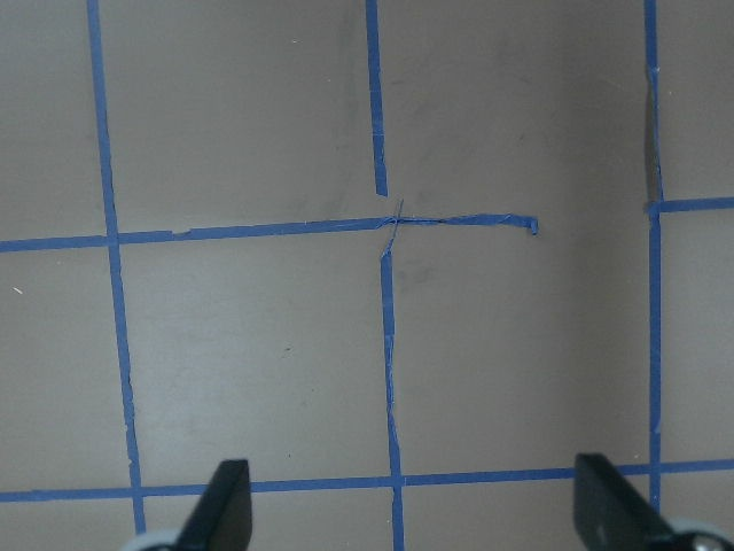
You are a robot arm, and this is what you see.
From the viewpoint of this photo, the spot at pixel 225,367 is 48.7cm away.
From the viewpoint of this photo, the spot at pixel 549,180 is 46.3cm away.
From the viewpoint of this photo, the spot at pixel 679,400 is 47.9cm away.
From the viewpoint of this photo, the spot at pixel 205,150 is 46.8cm away.
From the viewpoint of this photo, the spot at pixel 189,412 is 49.2cm away.
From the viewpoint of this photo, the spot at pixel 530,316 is 47.5cm away.
